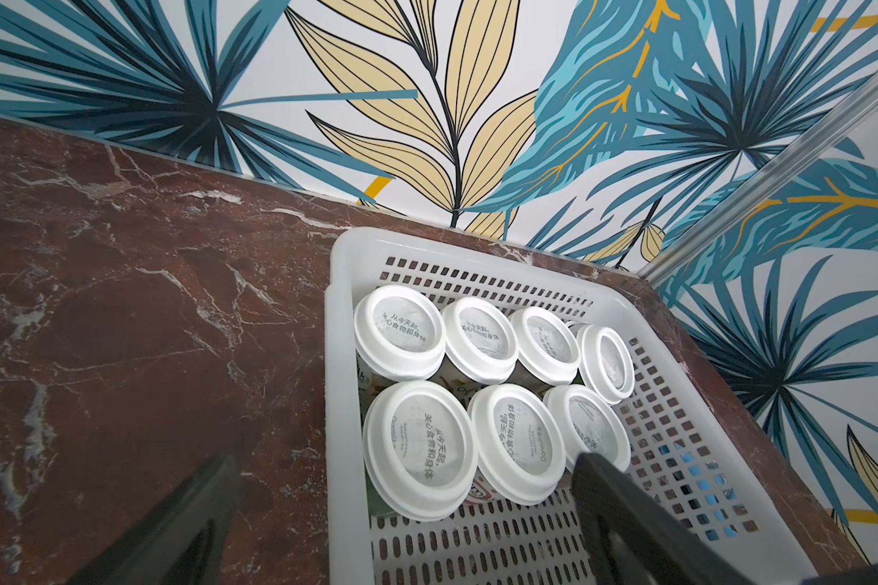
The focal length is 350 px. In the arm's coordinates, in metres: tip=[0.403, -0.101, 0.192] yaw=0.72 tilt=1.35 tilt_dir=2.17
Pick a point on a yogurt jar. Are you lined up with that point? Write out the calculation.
Yogurt jar: pixel (518, 408)
Where the gripper would land, going straight down: (322, 539)
Error right in the picture ≈ 0.137 m
Error up in the picture ≈ 0.091 m
Picture right, in the arm's axes = (cos(yaw), sin(yaw)) = (cos(0.72), sin(0.72)) = (0.752, 0.659)
Picture up, in the arm's axes = (-sin(yaw), cos(yaw)) = (-0.659, 0.752)
Move = error right × picture right + error up × picture up = 0.137 × (0.752, 0.659) + 0.091 × (-0.659, 0.752) = (0.043, 0.159) m
Target = tip + move = (0.403, -0.101) + (0.043, 0.159) = (0.446, 0.058) m
Distance to move = √(0.043² + 0.159²) = 0.165 m
Lined up (within 0.02 m)? 0.165 ≥ 0.02, so no
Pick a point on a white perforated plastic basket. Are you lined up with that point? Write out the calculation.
White perforated plastic basket: pixel (501, 544)
Where the gripper would land, going straight down: (322, 539)
Error right in the picture ≈ 0.163 m
Error up in the picture ≈ 0.033 m
Picture right, in the arm's axes = (cos(yaw), sin(yaw)) = (cos(0.72), sin(0.72)) = (0.752, 0.659)
Picture up, in the arm's axes = (-sin(yaw), cos(yaw)) = (-0.659, 0.752)
Move = error right × picture right + error up × picture up = 0.163 × (0.752, 0.659) + 0.033 × (-0.659, 0.752) = (0.101, 0.132) m
Target = tip + move = (0.403, -0.101) + (0.101, 0.132) = (0.504, 0.031) m
Distance to move = √(0.101² + 0.132²) = 0.166 m
Lined up (within 0.02 m)? 0.166 ≥ 0.02, so no
